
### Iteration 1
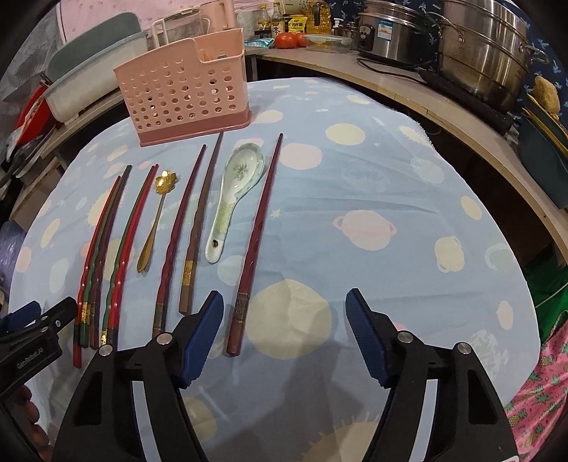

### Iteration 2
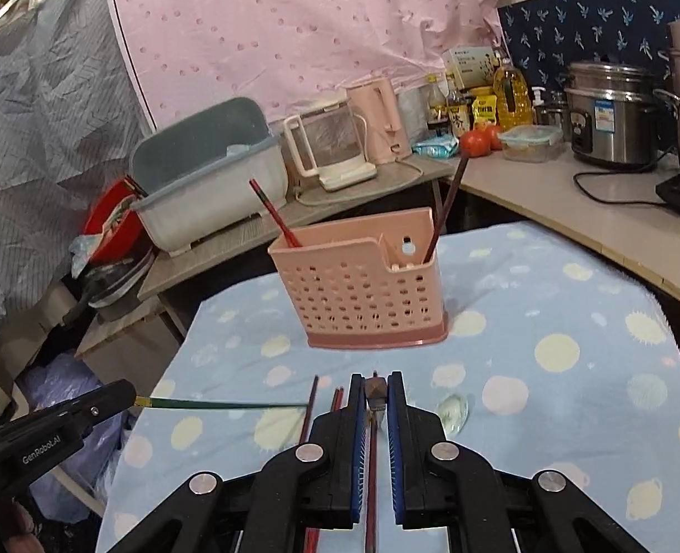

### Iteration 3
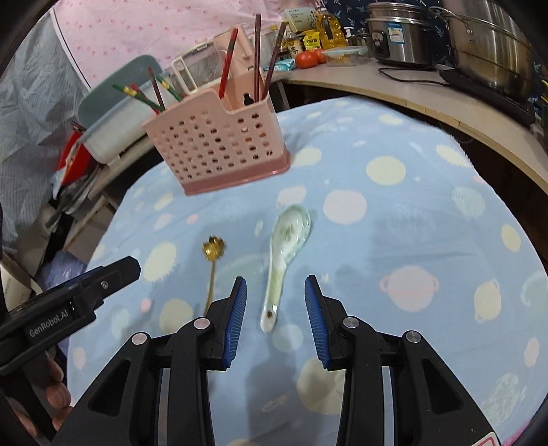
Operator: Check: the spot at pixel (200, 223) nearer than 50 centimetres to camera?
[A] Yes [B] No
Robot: [A]
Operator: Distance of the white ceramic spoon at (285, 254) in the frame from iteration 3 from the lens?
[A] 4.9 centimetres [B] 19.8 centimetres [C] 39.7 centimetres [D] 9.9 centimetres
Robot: [B]
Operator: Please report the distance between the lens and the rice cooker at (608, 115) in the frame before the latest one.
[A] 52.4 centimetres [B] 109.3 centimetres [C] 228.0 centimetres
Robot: [A]
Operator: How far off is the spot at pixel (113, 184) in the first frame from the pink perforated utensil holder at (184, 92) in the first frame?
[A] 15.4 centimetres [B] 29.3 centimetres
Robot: [A]
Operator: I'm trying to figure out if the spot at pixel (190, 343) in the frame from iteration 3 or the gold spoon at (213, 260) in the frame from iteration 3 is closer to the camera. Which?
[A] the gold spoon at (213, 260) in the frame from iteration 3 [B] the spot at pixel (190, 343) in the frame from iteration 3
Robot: [B]
